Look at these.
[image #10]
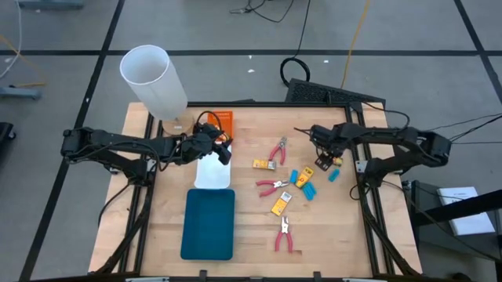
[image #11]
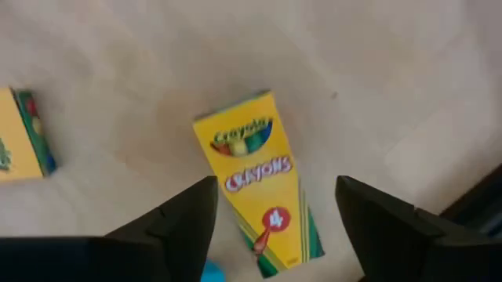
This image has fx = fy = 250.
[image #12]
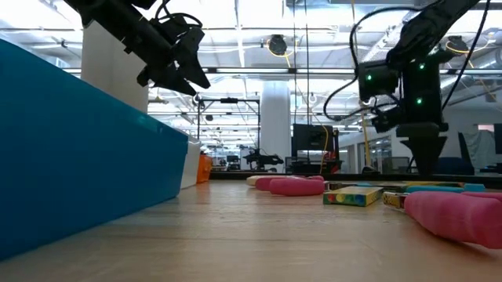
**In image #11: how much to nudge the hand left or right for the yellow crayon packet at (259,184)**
Left by 0.3 inches.

